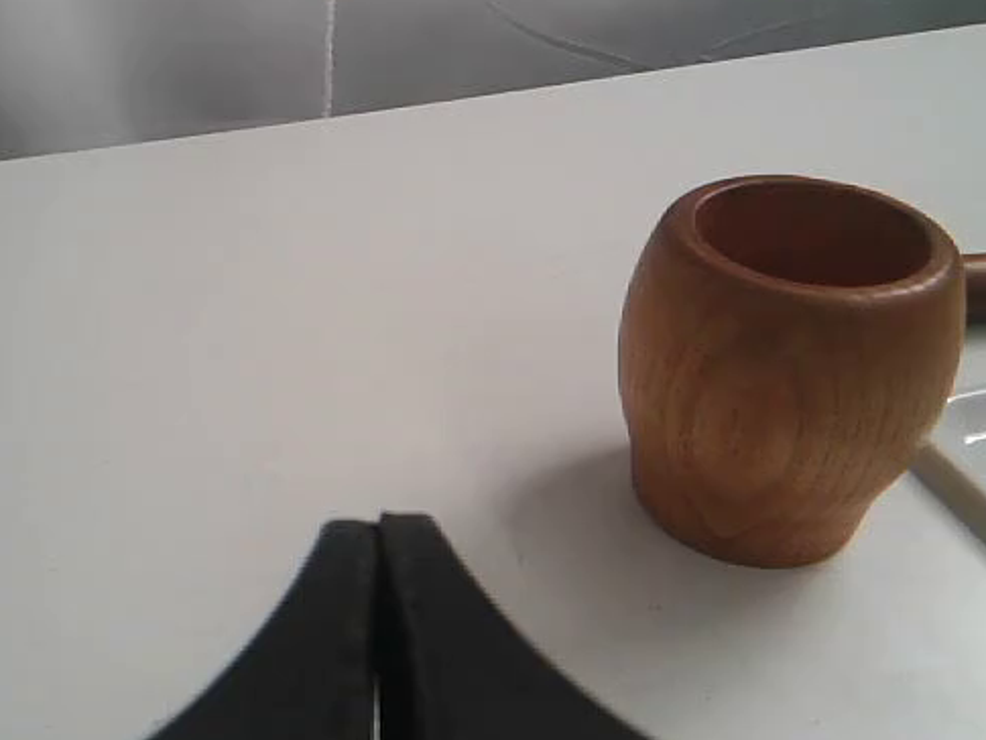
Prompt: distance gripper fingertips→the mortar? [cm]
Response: 19.4

